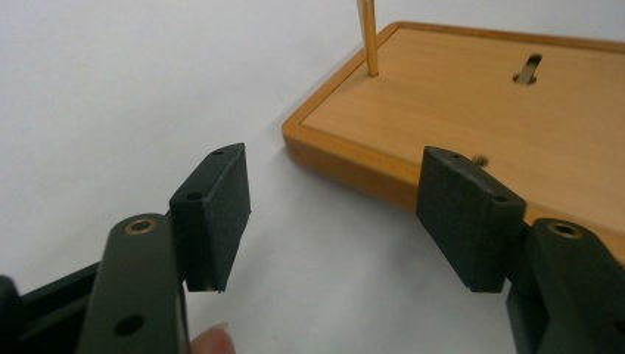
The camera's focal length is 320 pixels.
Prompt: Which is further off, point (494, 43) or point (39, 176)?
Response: Point (494, 43)

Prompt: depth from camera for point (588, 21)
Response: 27.4 centimetres

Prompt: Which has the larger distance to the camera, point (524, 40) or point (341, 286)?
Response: Point (524, 40)

